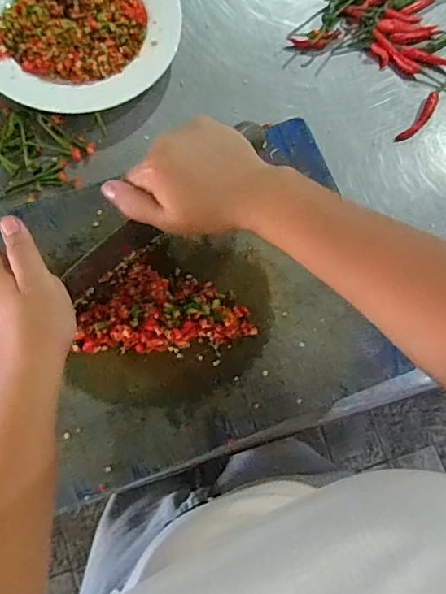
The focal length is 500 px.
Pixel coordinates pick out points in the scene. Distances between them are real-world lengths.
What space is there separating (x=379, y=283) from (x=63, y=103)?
0.324 m

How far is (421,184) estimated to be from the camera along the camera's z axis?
0.465 metres

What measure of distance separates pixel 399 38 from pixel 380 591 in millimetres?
496

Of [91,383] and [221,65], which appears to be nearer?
[91,383]

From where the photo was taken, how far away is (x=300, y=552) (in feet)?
0.644

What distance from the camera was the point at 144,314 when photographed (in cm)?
39.1

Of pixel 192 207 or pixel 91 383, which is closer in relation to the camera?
pixel 192 207

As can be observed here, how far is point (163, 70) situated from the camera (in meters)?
0.457

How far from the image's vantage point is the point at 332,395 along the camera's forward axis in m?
0.407

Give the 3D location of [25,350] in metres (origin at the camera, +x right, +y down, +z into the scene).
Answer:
(-0.124, 0.033, 0.310)

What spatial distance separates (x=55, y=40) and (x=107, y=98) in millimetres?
66

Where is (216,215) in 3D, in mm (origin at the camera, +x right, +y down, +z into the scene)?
(-4, -55, 326)

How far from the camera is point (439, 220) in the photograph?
1.500 ft

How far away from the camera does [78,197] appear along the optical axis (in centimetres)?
42.4

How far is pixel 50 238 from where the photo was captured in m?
0.407

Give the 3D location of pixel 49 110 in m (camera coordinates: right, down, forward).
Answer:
(-0.158, -0.171, 0.439)

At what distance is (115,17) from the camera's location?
17.54 inches

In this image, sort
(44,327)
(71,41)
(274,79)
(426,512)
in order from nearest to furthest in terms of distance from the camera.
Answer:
1. (426,512)
2. (44,327)
3. (71,41)
4. (274,79)

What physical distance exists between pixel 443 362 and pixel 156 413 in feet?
0.698

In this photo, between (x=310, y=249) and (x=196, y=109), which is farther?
(x=196, y=109)

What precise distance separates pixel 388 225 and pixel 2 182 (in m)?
0.326

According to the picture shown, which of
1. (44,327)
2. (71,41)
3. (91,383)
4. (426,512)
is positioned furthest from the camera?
(71,41)
